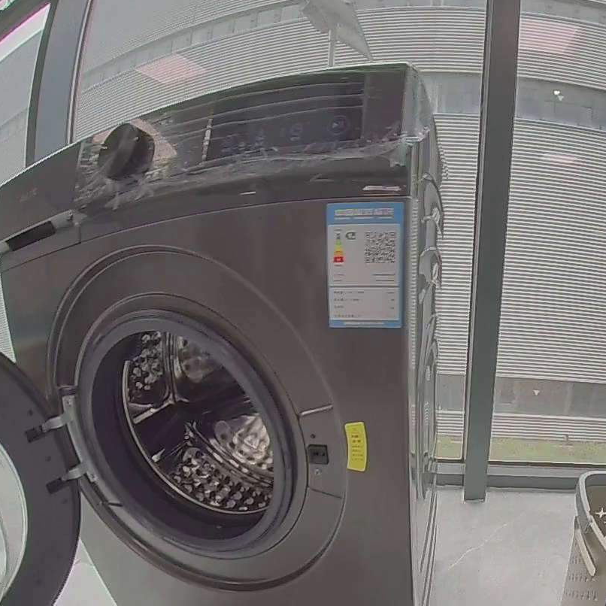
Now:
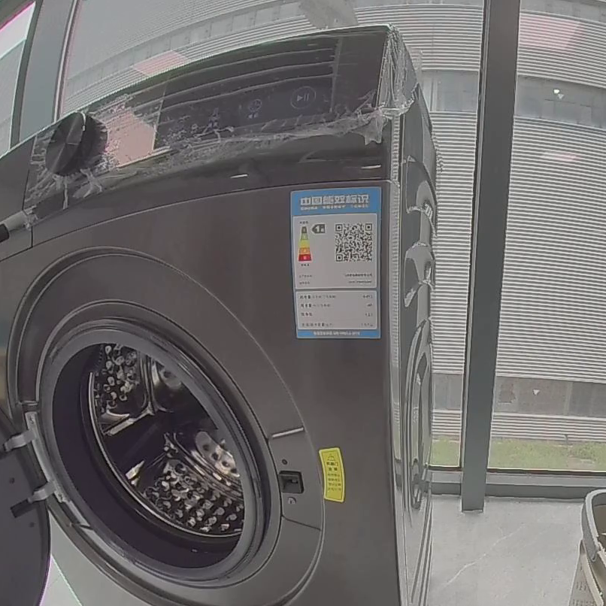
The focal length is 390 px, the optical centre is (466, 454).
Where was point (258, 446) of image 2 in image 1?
[289, 422]
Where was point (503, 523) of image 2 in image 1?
[503, 512]
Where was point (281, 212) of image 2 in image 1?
[319, 221]
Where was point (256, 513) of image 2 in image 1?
[285, 483]
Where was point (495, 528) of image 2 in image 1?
[496, 517]
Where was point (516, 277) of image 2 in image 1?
[516, 276]
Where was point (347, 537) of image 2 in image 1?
[364, 510]
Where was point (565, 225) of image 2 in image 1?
[562, 229]
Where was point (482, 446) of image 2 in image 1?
[483, 441]
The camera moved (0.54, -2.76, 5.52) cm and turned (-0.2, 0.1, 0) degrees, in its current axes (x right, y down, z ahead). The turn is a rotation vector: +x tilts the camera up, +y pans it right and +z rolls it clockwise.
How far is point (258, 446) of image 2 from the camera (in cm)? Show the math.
Match in image 1: (289, 422)
Lens distortion: too large to triangulate
Estimated depth ≈ 33.6 cm
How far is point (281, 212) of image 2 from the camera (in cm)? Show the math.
Match in image 1: (319, 221)
Lens distortion: too large to triangulate
Estimated depth ≈ 23.8 cm
